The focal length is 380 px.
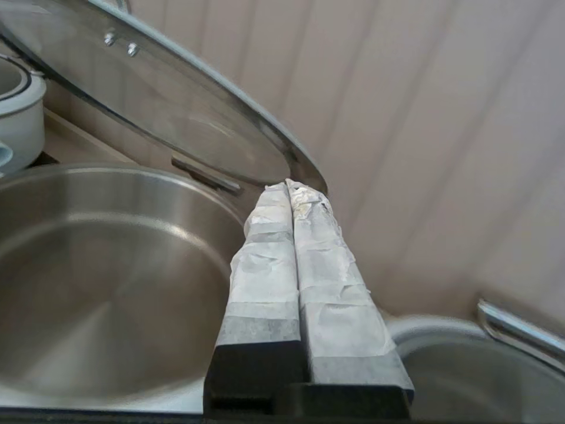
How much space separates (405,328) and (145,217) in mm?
349

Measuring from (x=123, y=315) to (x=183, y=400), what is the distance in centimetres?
17.8

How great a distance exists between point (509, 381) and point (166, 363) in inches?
13.99

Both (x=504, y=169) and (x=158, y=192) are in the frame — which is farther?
(x=158, y=192)

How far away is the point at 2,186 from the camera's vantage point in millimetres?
381

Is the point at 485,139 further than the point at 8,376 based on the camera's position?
Yes

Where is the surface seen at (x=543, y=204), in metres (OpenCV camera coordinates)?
(0.260, -0.008, 0.389)

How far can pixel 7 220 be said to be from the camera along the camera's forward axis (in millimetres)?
396

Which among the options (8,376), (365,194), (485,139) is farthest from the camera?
(365,194)

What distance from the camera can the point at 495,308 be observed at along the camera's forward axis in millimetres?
422

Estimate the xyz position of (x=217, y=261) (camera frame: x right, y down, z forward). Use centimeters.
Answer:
(-8.7, 6.5, 49.2)

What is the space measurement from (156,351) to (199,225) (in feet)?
0.56

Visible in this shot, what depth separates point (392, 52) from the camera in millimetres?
408

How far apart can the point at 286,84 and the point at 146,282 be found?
0.31m

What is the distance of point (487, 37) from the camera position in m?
0.36

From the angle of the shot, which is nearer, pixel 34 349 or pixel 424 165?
pixel 34 349

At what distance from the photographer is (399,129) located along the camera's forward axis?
0.43m

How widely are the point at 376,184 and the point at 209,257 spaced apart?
0.23 meters

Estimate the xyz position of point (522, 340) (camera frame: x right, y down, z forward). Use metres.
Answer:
(0.251, 0.135, 0.406)

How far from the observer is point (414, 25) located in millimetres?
389

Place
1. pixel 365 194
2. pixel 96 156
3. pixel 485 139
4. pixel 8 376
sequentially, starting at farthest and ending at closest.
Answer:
1. pixel 96 156
2. pixel 365 194
3. pixel 485 139
4. pixel 8 376

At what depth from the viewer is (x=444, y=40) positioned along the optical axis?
0.38 metres

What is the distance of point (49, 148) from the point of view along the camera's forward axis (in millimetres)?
642
